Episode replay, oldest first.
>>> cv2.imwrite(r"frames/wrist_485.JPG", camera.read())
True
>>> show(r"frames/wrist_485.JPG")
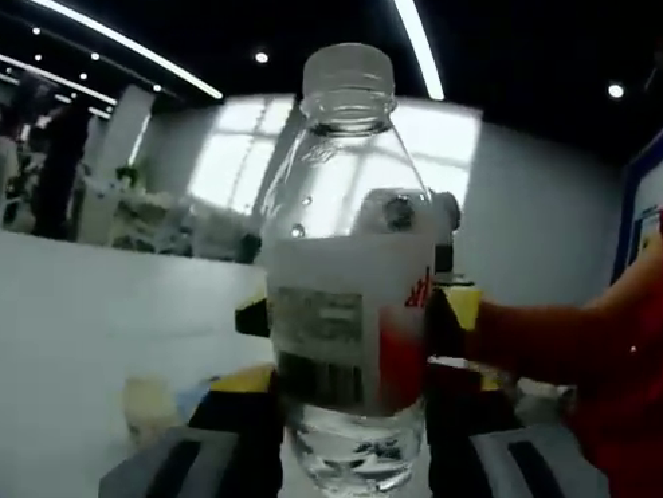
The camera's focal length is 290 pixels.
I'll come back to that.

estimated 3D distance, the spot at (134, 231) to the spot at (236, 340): 8.7 feet
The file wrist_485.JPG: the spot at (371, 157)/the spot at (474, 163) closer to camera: The spot at (371, 157)
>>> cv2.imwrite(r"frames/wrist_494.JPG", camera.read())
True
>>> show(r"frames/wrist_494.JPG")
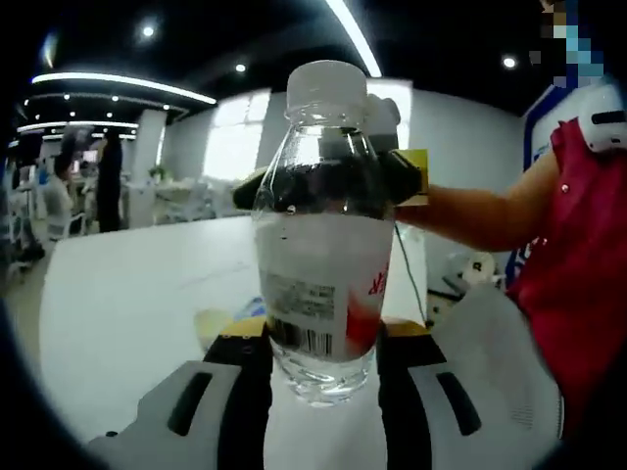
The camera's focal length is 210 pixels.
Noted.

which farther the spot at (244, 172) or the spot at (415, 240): The spot at (244, 172)
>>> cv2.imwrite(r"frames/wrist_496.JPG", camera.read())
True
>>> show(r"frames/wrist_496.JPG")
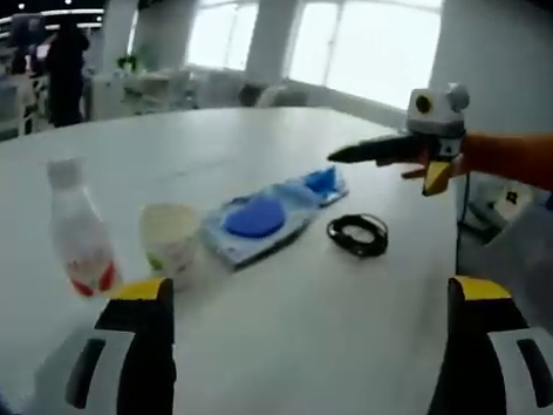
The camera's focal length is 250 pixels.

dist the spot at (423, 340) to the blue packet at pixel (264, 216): 1.0 feet
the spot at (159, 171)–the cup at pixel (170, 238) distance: 1.1 feet
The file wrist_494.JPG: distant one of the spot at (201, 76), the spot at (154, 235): The spot at (201, 76)
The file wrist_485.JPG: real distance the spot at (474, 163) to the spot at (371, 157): 8.8 feet
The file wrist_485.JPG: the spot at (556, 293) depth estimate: 6.0 feet
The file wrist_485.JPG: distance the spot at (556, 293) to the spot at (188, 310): 8.3 feet
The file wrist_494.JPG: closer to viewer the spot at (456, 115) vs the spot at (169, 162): The spot at (456, 115)
